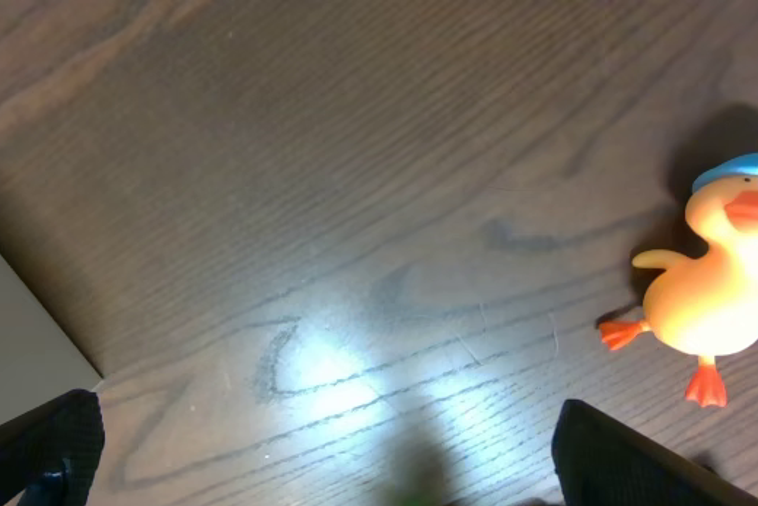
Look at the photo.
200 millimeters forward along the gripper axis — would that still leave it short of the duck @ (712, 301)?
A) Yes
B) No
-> B)
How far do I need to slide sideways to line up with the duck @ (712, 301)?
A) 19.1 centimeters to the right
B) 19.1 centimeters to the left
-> A)
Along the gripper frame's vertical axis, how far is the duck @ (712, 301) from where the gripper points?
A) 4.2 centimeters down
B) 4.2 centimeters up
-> A)
